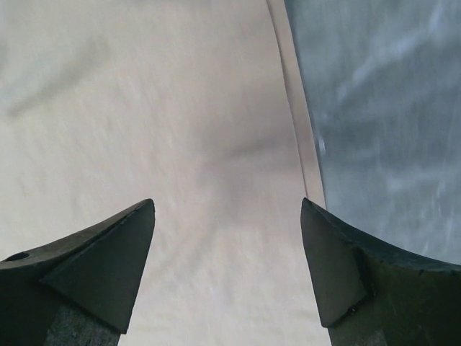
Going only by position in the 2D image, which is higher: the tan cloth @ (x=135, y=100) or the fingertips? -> the tan cloth @ (x=135, y=100)
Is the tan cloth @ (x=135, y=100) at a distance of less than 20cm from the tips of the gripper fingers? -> yes
